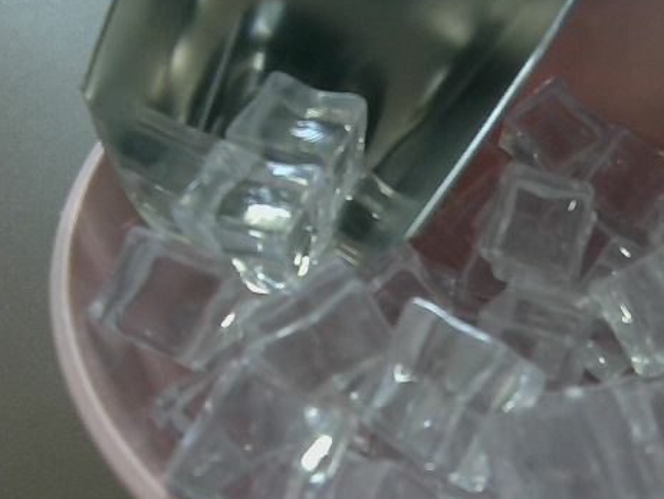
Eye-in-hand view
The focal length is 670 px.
[request] Give me the depth of point (x=577, y=58). Report lengths in m.
[reply] About 0.213 m.
[request] For this image, determine the depth of point (x=624, y=87). Report lengths in m.
[reply] About 0.212 m.
[request] What depth would a depth sensor at the camera report for point (x=12, y=304), in m?
[reply] About 0.227 m.
